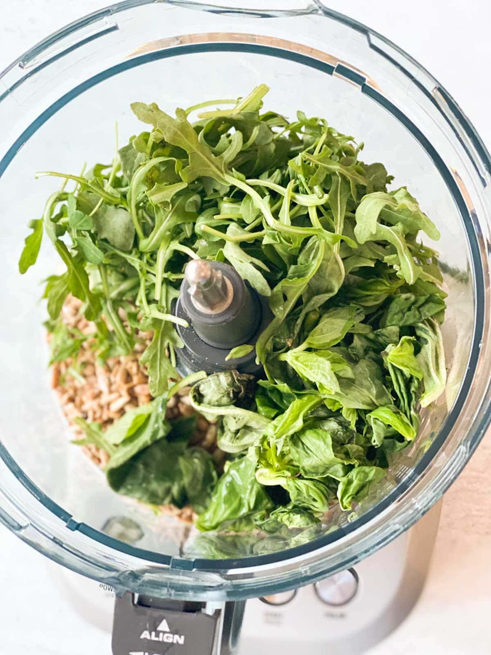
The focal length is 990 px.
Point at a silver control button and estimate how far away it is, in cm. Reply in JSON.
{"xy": [338, 588], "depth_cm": 54.5}
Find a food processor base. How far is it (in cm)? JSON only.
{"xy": [310, 606], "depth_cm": 54.8}
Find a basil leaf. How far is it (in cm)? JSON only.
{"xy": [431, 361], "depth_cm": 45.9}
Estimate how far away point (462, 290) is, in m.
0.49
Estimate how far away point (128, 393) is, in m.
0.59
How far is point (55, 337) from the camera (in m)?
0.61
